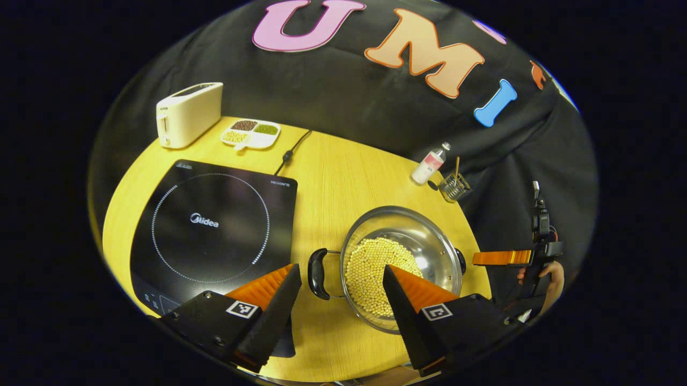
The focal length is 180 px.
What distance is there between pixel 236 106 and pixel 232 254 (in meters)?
0.530

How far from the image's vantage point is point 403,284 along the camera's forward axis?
0.343 feet

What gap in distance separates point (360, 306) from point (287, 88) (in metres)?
0.624

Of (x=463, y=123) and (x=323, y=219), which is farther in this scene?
(x=463, y=123)

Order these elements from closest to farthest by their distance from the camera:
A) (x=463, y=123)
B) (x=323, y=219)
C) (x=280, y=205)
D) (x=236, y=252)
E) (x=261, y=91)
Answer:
1. (x=236, y=252)
2. (x=280, y=205)
3. (x=323, y=219)
4. (x=261, y=91)
5. (x=463, y=123)

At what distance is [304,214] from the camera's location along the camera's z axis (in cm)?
32.2

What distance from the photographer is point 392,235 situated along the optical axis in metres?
0.337

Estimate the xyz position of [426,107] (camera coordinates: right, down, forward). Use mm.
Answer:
(261, -321, 431)

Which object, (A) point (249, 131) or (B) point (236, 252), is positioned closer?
(B) point (236, 252)

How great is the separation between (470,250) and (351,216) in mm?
425

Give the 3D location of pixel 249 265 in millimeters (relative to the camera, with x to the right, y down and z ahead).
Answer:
(-124, 103, 182)

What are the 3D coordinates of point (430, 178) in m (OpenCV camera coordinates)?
(0.328, -0.076, 0.595)

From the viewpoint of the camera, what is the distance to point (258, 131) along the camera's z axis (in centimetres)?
40.4

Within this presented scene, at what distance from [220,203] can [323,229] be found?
0.633 feet

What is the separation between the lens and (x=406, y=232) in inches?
13.25

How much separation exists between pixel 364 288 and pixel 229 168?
0.343m

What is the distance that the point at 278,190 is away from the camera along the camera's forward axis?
0.933 feet

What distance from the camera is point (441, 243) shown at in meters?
0.307

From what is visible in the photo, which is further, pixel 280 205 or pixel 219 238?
pixel 280 205

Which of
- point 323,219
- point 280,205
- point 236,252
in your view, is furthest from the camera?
point 323,219

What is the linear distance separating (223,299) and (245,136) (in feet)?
1.438

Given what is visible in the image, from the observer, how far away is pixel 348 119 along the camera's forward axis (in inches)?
19.46

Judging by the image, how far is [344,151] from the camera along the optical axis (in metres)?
0.507
